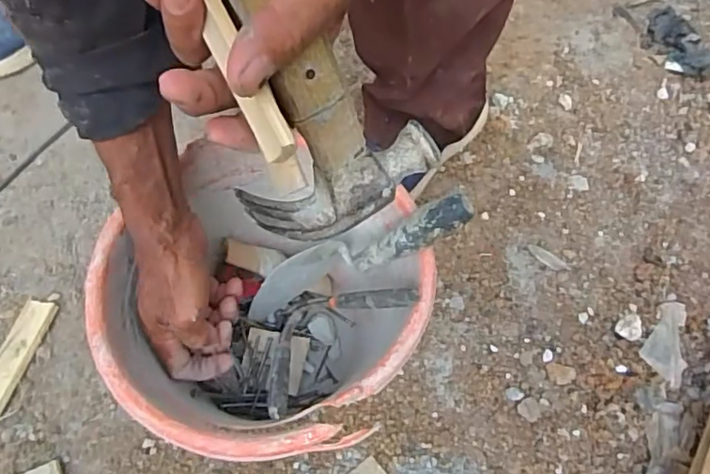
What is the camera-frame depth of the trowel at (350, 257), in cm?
54.6
